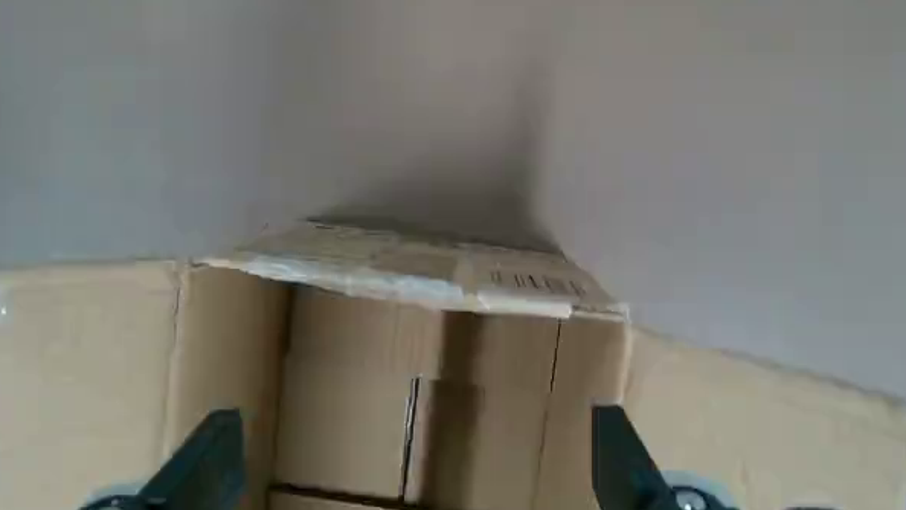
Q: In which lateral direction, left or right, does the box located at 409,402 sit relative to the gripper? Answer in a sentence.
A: I'd say left.
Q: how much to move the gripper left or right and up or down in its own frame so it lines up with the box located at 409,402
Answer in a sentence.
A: It's 3.1 cm left and 15.2 cm down in the gripper's frame.
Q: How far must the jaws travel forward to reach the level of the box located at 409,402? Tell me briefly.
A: 32.8 cm from the fingertips.
